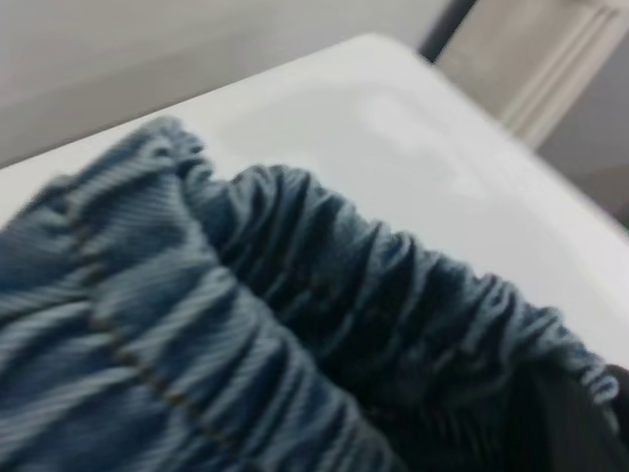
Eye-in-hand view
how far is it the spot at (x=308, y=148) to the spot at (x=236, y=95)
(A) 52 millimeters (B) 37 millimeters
(A) 52 millimeters
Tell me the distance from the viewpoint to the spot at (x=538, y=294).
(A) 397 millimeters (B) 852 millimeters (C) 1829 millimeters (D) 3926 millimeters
(A) 397 millimeters
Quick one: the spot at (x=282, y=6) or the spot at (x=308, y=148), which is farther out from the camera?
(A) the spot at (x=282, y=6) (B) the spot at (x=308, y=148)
(A) the spot at (x=282, y=6)
